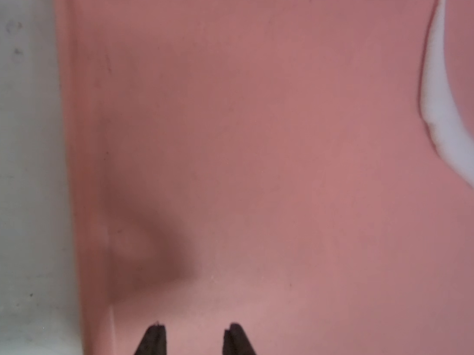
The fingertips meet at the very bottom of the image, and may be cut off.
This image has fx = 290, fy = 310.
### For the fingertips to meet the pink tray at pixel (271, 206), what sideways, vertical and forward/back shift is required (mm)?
right: 31; up: 22; forward: 40

